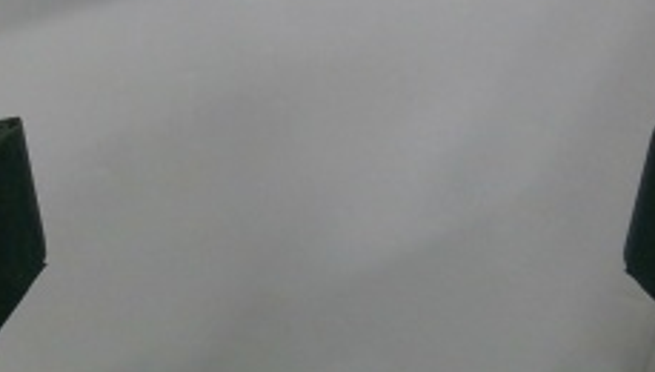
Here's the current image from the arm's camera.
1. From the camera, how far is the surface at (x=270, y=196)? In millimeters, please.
156 millimetres.
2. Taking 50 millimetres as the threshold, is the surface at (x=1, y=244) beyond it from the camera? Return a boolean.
True
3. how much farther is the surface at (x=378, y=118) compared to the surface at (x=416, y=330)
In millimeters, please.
29 millimetres.
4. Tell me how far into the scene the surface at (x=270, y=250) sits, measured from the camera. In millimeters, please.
149 millimetres.
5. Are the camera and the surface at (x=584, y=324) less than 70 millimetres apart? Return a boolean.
False
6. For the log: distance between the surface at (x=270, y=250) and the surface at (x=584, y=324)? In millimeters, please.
74 millimetres.
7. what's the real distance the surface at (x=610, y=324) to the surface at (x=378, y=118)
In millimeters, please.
75 millimetres.
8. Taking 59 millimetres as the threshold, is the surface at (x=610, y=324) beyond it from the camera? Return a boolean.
True
